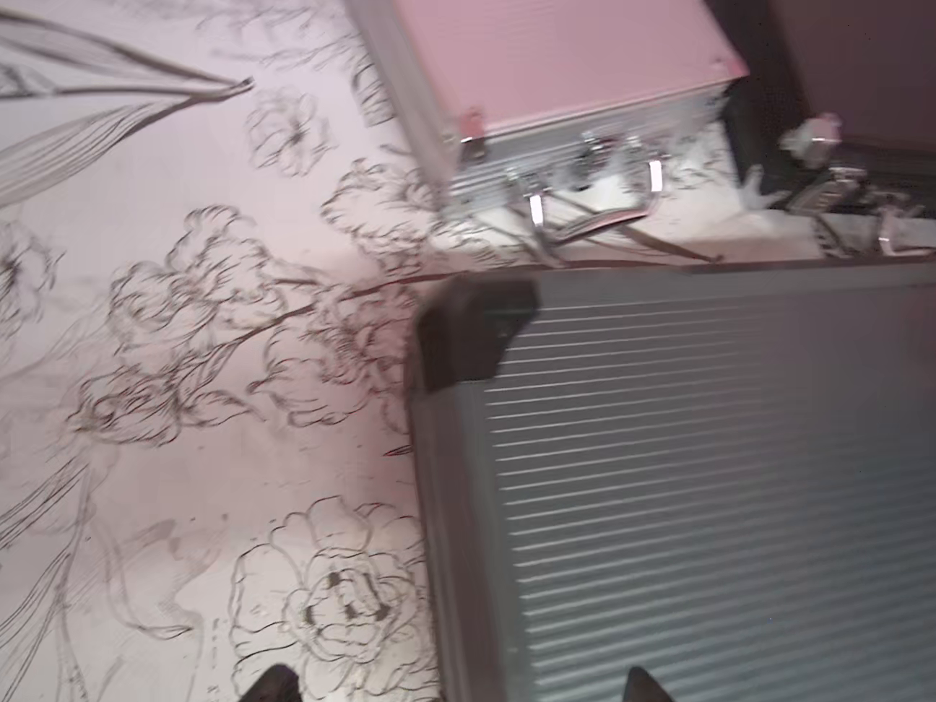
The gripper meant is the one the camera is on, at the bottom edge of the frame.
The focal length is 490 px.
1. How far left or right should I steer the arm to line up with the ribbed lid seen at (802, 520)?
Roughly 13.4 cm right for the ribbed lid seen at (802, 520).
2. Advance the TCP 4.9 cm along its approach direction: would it remain short of the ribbed lid seen at (802, 520)? (yes/no)
Yes.
